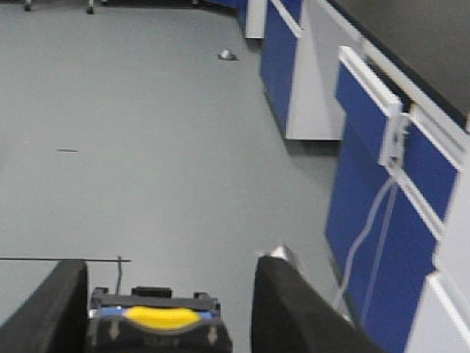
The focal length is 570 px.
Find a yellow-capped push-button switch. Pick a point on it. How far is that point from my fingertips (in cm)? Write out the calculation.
Where the fingertips would meet: pixel (171, 301), depth ~ 12.0 cm
Yellow-capped push-button switch: pixel (154, 317), depth ~ 11.5 cm
Ahead = object depth - fingertip depth = 11.5 - 12.0 = -0.5 cm
Right of the fingertips ~ -0.3 cm
Down from the fingertips ~ 0.2 cm
Distance = sqrt(ahead**2 + right**2 + down**2) = sqrt((-0.5)**2 + (-0.3)**2 + 0.2**2) = 0.6 cm
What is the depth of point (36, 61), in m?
3.422
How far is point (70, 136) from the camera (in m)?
2.546
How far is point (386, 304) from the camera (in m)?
1.264
